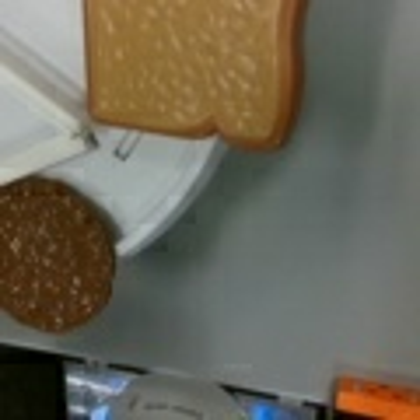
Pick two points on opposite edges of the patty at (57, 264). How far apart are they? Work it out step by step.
True span ≈ 7.1 cm
Opposite edges: (57, 180), (57, 330)
Span in pixels = 330 − 180 = 150 px
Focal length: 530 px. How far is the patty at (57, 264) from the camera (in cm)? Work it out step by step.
Distance from the camera = focal length × true span ÷ span in pixels = 530 × 7.1 ÷ 150 = 25.1 cm
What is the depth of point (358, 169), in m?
0.30
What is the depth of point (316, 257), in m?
0.32
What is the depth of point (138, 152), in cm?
22.3
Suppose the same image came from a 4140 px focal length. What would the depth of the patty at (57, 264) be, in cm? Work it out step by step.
Distance from the camera = focal length × true span ÷ span in pixels = 4140 × 7.1 ÷ 150 = 196.0 cm
